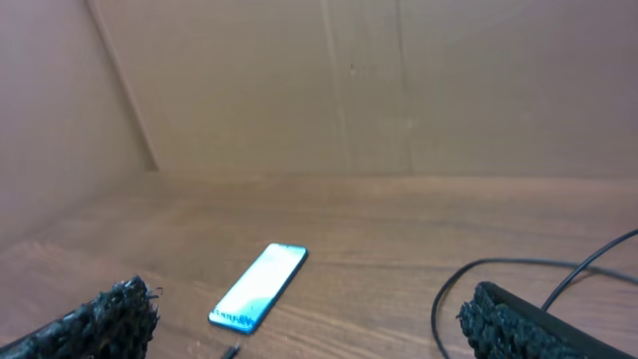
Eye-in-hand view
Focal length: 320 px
(1) In the real world, how long is the phone at (237, 313)? Tell me briefly.
Solution: End to end, the phone at (237, 313) spans about 155 millimeters.
